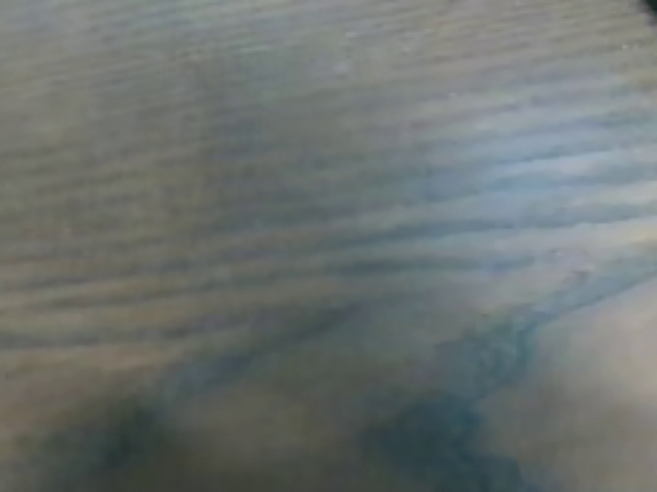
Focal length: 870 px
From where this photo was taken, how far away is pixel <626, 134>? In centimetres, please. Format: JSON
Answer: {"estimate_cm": 21}
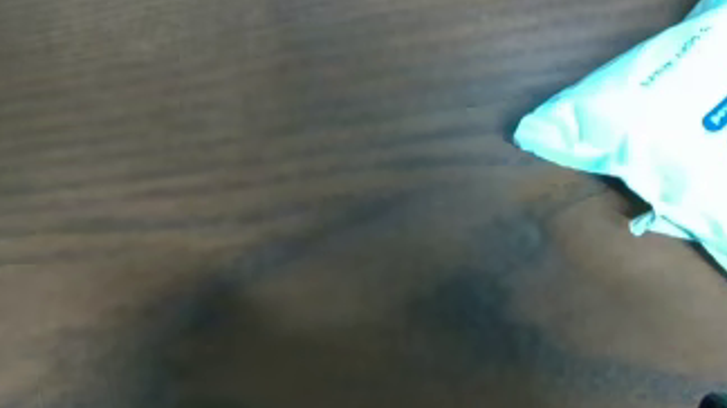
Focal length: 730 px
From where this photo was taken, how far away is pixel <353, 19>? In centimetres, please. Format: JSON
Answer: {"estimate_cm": 22}
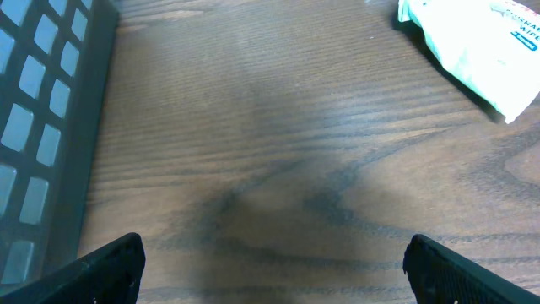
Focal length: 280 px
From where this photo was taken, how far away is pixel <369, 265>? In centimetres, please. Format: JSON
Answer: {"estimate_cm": 17}
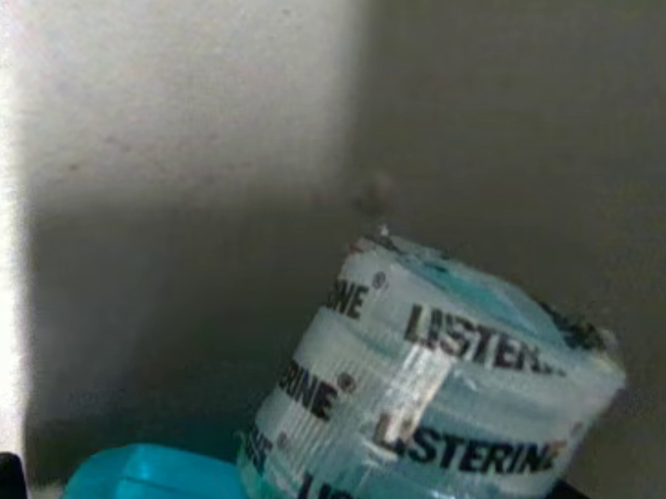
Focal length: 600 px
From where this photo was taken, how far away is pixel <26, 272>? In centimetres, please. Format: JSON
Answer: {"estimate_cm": 9}
